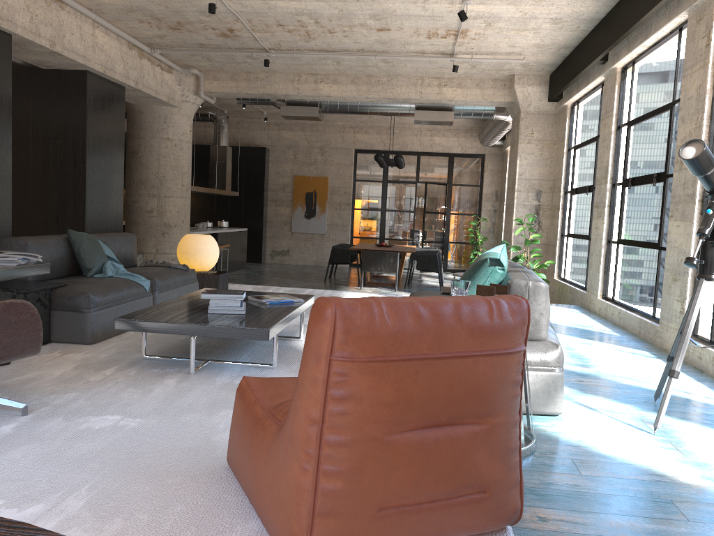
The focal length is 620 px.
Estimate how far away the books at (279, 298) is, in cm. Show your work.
Endpoints: (248, 299), (301, 298)
Physical size ≈ 38.5 cm
Size in the image = √((301 - 248)² + (299 - 298)²) = 53 px
Distance from the camera = focal length · physical size / size in the image = 620 · 38.5 / 53 = 450.4 cm
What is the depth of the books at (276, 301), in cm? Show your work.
Endpoints: (248, 300), (303, 302)
Physical size ≈ 40.1 cm
Size in the image = √((303 - 248)² + (302 - 300)²) = 55 px
Distance from the camera = focal length · physical size / size in the image = 620 · 40.1 / 55 = 452.0 cm
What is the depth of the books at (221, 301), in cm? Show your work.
Endpoints: (200, 295), (246, 296)
Physical size ≈ 29.5 cm
Size in the image = √((246 - 200)² + (296 - 295)²) = 46 px
Distance from the camera = focal length · physical size / size in the image = 620 · 29.5 / 46 = 397.6 cm
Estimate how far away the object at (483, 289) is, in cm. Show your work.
Endpoints: (451, 287), (508, 288)
Physical size ≈ 25.8 cm
Size in the image = √((508 - 451)² + (288 - 287)²) = 57 px
Distance from the camera = focal length · physical size / size in the image = 620 · 25.8 / 57 = 280.6 cm
